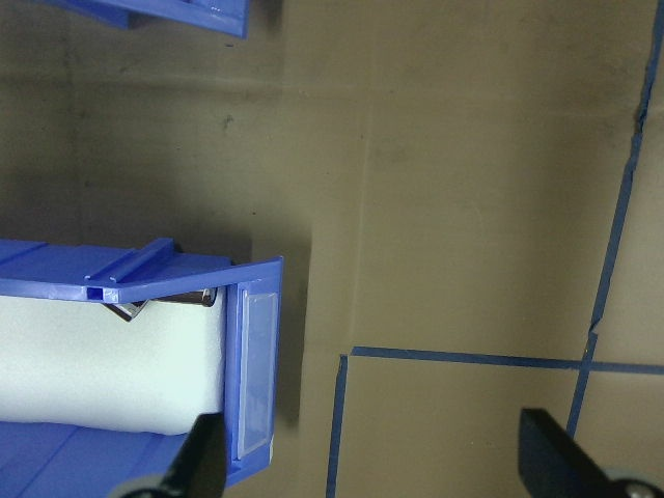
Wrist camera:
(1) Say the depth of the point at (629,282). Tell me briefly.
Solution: 44.0 cm.
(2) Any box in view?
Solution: Yes
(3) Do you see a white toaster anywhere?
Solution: No
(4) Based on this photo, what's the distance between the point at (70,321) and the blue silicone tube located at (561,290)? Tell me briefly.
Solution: This image doesn't seem to have a blue silicone tube in it.
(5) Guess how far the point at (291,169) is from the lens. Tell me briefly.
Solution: Roughly 41.5 cm.
